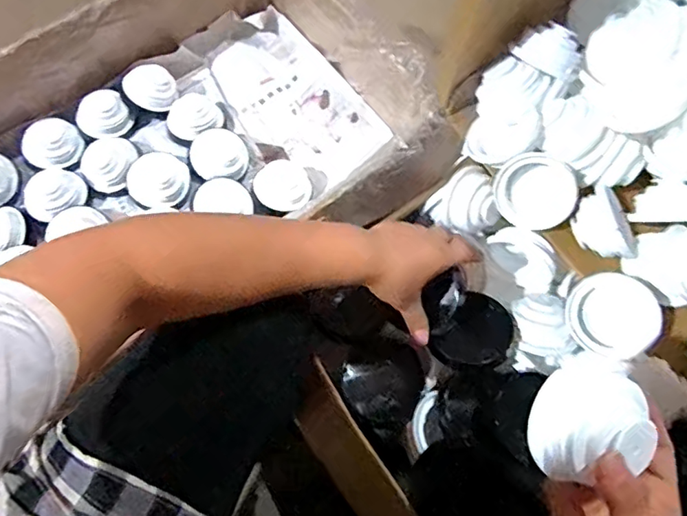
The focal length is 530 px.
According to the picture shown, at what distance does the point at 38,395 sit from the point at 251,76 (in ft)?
2.22

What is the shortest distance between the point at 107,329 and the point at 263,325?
245 millimetres

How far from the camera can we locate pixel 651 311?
1.694 ft

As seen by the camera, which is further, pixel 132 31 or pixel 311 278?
pixel 132 31

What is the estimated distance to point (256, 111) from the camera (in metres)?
0.84

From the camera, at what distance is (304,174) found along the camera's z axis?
780 mm

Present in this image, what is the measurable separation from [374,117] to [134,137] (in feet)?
1.21

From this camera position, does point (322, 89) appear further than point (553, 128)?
Yes

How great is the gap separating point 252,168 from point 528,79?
0.41m

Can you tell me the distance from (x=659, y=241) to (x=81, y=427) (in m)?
0.60

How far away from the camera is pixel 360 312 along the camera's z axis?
58.7cm

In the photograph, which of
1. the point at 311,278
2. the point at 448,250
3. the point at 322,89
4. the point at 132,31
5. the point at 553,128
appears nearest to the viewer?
the point at 311,278

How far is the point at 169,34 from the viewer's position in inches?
31.34

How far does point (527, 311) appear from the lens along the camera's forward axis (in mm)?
568

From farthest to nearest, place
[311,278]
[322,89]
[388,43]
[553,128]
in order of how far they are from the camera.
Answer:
[322,89]
[388,43]
[553,128]
[311,278]

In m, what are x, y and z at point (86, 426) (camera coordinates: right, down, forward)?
(-0.235, 0.153, 0.492)

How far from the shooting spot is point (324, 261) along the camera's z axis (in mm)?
419

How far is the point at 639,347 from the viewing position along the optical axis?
514 mm

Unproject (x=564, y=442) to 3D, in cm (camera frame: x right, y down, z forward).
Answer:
(13.2, 11.0, 32.7)

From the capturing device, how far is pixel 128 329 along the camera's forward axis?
0.35m

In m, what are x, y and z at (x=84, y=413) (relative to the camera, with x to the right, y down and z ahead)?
(-0.234, 0.139, 0.486)

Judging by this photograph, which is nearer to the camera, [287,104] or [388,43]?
[388,43]

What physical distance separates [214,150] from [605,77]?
508mm
